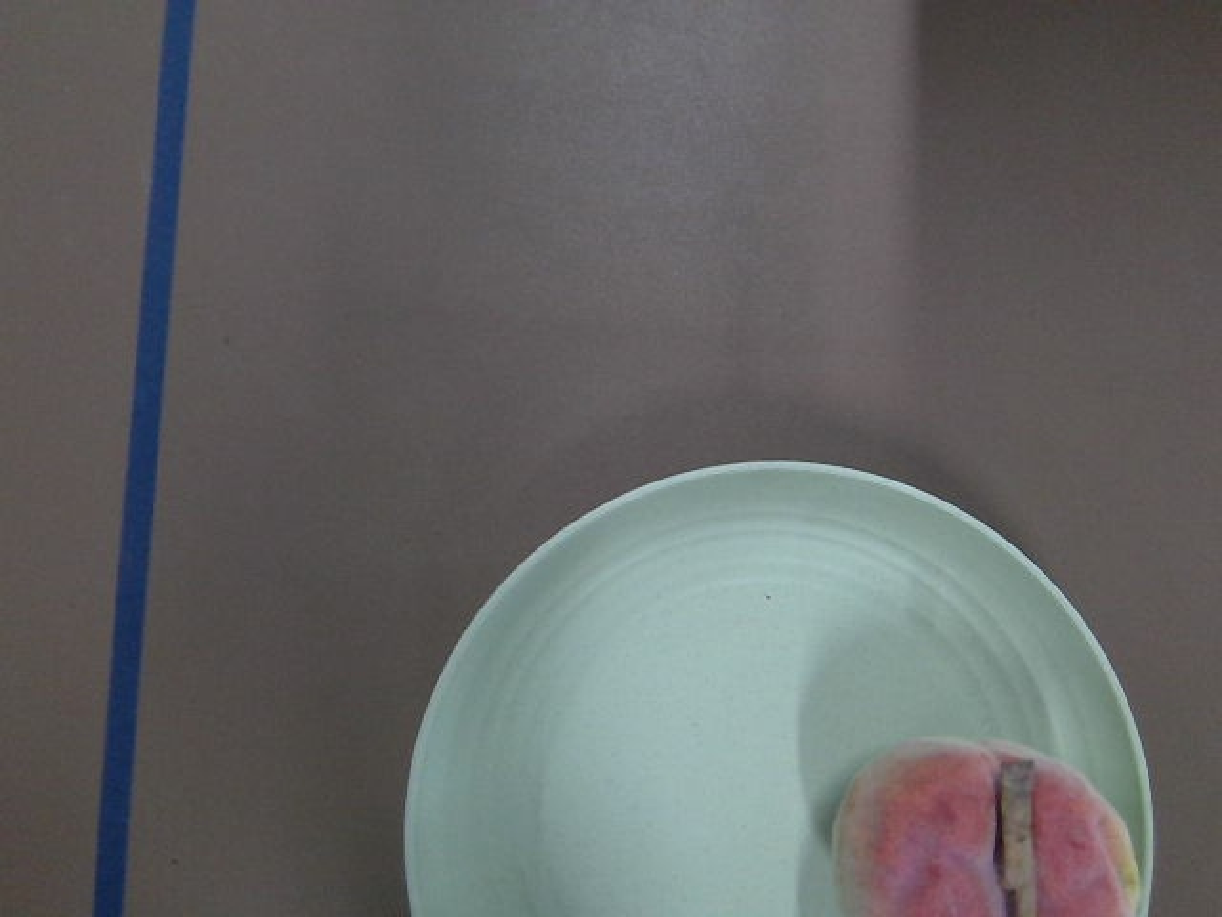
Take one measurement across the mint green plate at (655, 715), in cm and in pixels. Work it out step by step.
True size ≈ 21.1 cm
Edges: (436, 689), (1119, 689)
Size in the image = 1119 - 436 = 683 px
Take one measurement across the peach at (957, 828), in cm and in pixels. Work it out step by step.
True size ≈ 7.6 cm
Edges: (835, 828), (1125, 828)
Size in the image = 1125 - 835 = 290 px
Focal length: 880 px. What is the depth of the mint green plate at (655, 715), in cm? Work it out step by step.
Depth = focal length · true size / size in the image = 880 · 21.1 / 683 = 27.2 cm
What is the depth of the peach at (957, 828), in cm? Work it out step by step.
Depth = focal length · true size / size in the image = 880 · 7.6 / 290 = 23.1 cm
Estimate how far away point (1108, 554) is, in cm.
30.4
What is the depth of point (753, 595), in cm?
29.5
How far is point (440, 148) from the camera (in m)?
0.305
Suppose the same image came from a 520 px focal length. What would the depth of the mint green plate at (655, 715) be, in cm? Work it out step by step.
Depth = focal length · true size / size in the image = 520 · 21.1 / 683 = 16.1 cm
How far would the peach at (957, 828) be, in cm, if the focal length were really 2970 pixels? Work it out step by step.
Depth = focal length · true size / size in the image = 2970 · 7.6 / 290 = 77.8 cm
